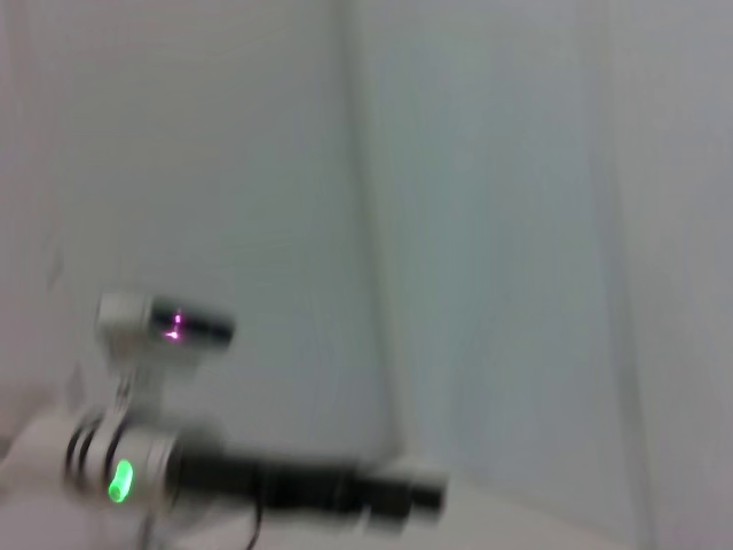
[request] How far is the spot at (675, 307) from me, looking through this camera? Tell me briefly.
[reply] 51.5 centimetres, roughly.
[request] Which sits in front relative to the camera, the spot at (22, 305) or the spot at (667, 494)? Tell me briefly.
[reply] The spot at (667, 494), I think.
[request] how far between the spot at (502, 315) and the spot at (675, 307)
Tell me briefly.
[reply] It's about 19.0 centimetres.
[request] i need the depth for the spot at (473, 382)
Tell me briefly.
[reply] Roughly 73.2 centimetres from the viewpoint.
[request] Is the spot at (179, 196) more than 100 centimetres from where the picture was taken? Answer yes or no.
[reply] No
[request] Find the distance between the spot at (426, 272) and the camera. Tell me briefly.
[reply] Close to 77.2 centimetres.
